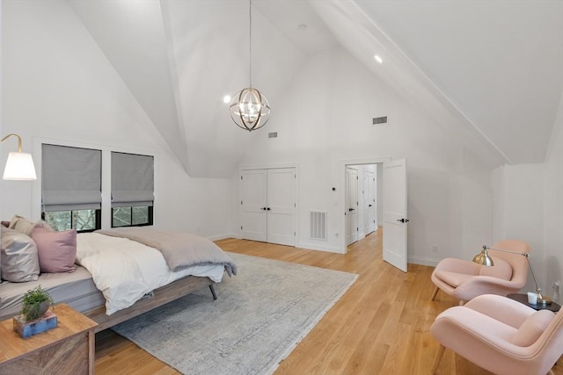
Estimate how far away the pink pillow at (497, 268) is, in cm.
295.5
